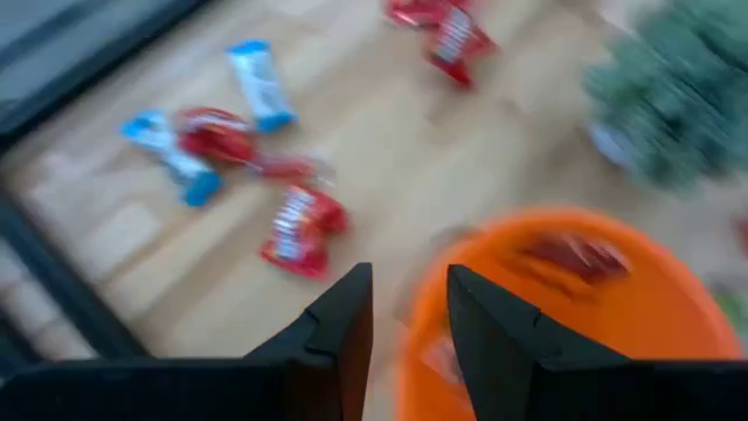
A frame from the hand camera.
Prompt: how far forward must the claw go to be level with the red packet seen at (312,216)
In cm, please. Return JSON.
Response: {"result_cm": 17.7}

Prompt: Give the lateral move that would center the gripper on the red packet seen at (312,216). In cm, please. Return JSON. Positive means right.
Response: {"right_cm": -6.1}

